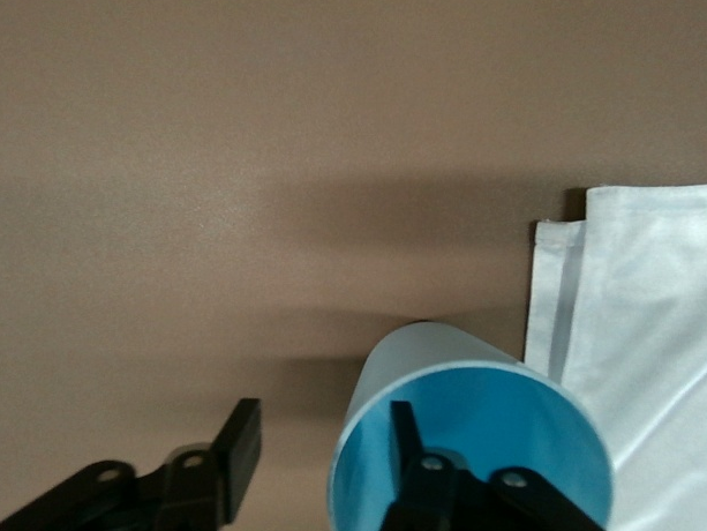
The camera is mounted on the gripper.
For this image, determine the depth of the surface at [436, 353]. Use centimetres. 12.9 centimetres
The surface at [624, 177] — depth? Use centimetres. 18.9 centimetres
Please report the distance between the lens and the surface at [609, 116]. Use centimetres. 18.7 centimetres
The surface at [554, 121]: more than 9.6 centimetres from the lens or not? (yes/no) yes
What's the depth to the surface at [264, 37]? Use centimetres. 18.5 centimetres
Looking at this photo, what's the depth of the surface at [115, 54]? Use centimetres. 18.7 centimetres
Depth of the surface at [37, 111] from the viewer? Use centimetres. 18.9 centimetres
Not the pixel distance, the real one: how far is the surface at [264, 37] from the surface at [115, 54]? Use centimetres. 6.3 centimetres
